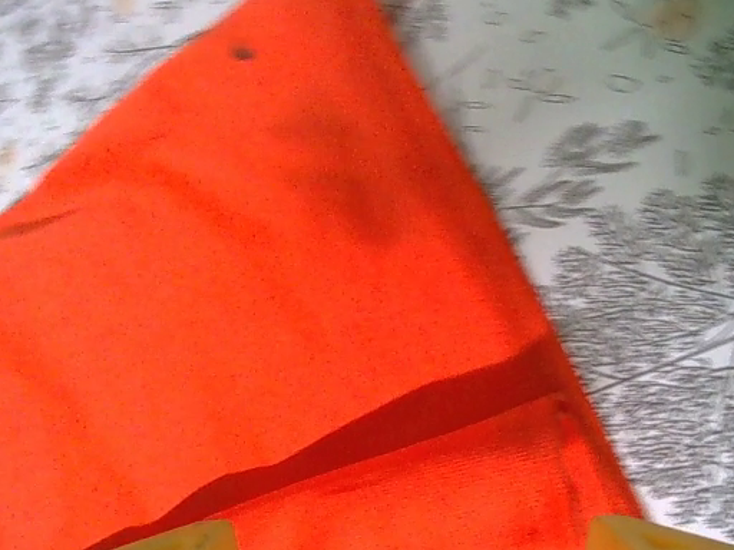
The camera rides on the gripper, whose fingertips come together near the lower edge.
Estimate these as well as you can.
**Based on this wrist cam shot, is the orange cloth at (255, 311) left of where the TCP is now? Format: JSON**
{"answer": true}

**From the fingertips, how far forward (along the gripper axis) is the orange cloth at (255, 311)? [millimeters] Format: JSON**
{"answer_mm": 130}

